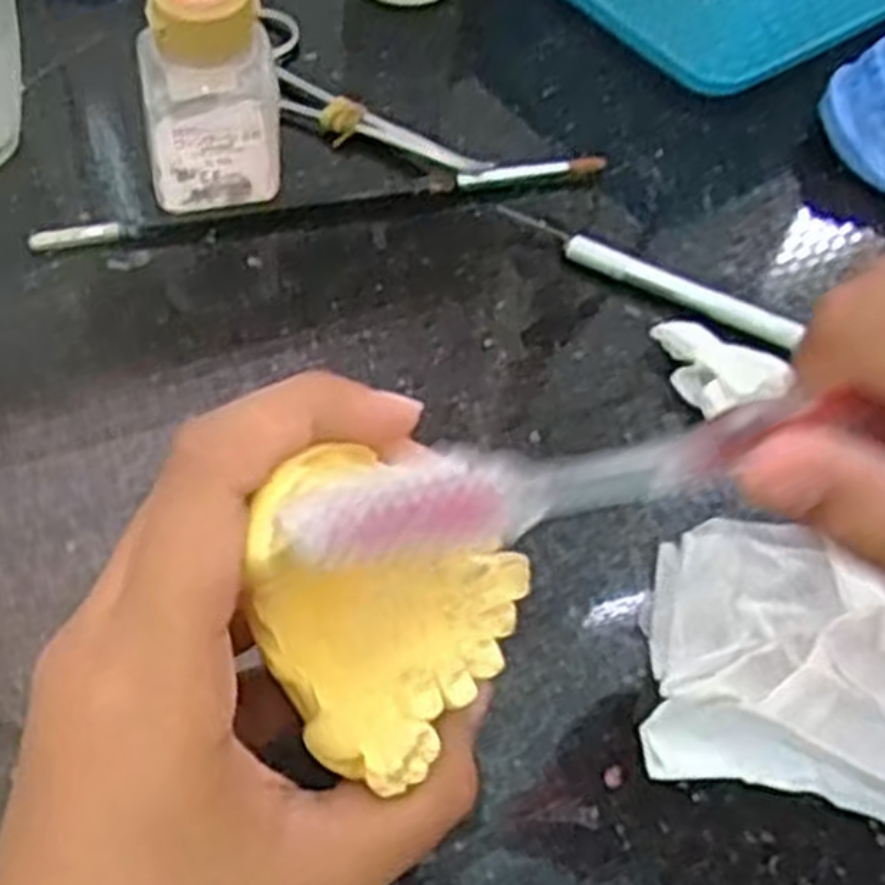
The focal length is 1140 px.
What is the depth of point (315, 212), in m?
0.373
